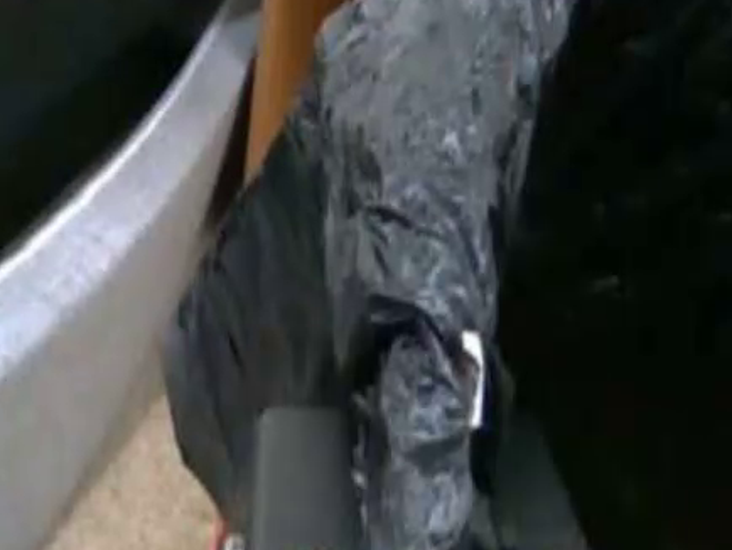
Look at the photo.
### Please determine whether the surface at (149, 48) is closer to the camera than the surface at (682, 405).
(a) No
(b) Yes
(a)

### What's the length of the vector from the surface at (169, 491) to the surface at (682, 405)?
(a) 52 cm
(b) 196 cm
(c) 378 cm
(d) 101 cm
(a)

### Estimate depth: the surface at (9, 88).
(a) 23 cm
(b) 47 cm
(b)

